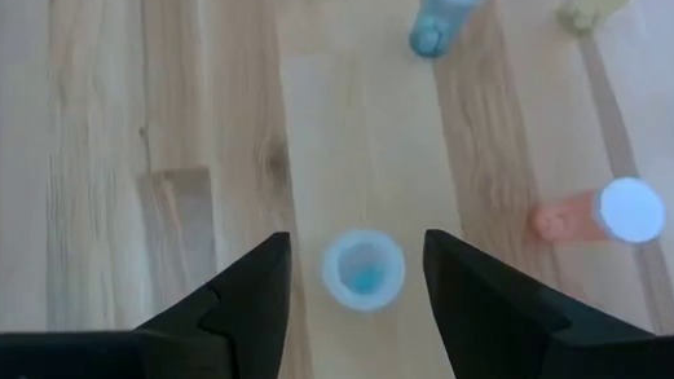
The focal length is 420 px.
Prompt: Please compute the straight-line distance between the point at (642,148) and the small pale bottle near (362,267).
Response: about 191mm

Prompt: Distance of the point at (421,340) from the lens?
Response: about 218mm

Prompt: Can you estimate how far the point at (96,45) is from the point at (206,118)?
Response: about 79mm

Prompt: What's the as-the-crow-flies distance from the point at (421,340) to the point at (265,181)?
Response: about 116mm

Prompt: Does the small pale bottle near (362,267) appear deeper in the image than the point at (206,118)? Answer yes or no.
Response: no

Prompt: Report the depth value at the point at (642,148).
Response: about 245mm

